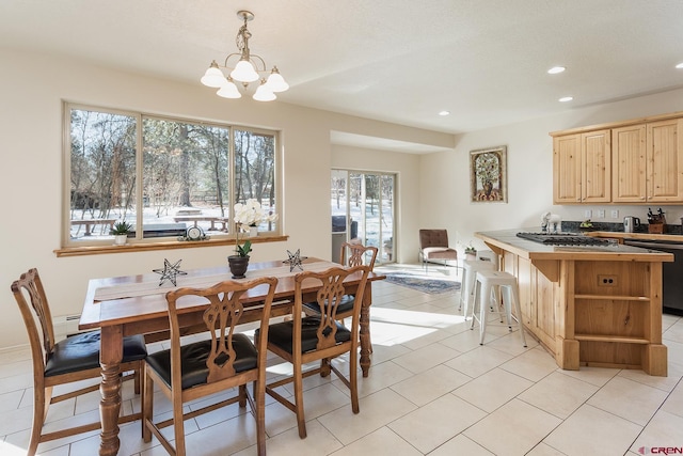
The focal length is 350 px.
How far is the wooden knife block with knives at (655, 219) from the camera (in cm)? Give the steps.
Endpoints: (659, 207), (659, 233)
Real size ≈ 33.0 cm
Apparent size = 233 − 207 = 26 px
Depth = focal length × real size ÷ apparent size = 350 × 33.0 ÷ 26 = 444.2 cm
